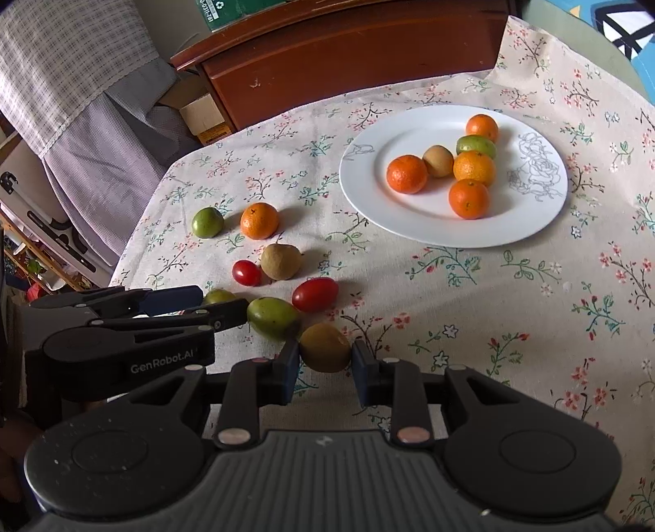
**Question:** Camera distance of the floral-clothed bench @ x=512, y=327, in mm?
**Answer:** 151 mm or so.

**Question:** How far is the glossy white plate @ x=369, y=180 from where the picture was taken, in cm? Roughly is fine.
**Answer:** 25 cm from the camera.

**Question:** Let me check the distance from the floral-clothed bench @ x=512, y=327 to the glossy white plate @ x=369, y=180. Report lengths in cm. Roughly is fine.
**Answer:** It's about 16 cm.

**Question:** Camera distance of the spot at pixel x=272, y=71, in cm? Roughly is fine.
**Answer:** The spot at pixel x=272, y=71 sits about 34 cm away.

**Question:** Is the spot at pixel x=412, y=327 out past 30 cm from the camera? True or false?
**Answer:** False

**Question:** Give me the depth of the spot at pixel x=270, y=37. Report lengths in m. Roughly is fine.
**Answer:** About 0.30 m.

